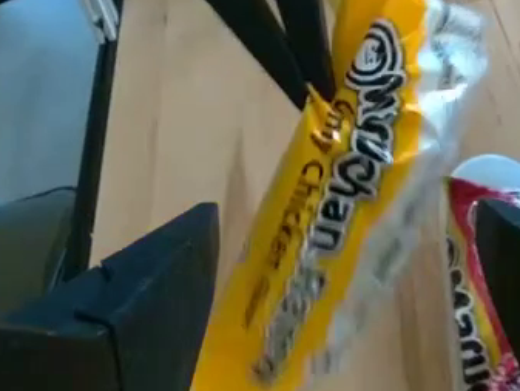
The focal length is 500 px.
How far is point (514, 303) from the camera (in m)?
0.088
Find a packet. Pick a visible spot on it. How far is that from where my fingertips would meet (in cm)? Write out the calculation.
Where the fingertips would meet: at (354, 219), depth ~ 10.9 cm
Packet: at (372, 153), depth ~ 11.3 cm
Ahead = object depth - fingertip depth = 11.3 - 10.9 = 0.4 cm
Right of the fingertips ~ 0.5 cm
Down from the fingertips ~ -1.4 cm
Straight-line distance = sqrt(ahead**2 + right**2 + down**2) = sqrt(0.4**2 + 0.5**2 + (-1.4)**2) = 1.5 cm
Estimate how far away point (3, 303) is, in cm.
51.6
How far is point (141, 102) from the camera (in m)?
0.410
